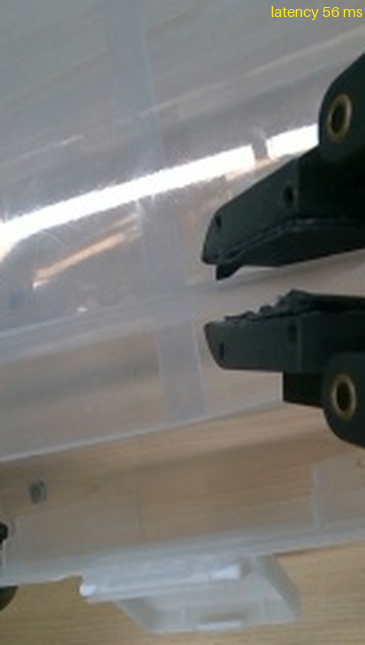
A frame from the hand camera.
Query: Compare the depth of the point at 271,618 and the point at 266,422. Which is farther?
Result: The point at 266,422.
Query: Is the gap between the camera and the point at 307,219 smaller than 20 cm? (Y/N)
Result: Y.
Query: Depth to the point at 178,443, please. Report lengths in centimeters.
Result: About 29.8 cm.
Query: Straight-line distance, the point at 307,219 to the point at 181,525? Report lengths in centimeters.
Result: About 24.4 cm.
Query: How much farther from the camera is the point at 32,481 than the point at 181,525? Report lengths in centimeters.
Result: About 4.6 cm.
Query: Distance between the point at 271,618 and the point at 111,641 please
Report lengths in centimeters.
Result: About 12.6 cm.
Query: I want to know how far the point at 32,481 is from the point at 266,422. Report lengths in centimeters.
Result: About 15.0 cm.
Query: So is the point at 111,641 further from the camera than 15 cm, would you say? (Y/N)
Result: Y.
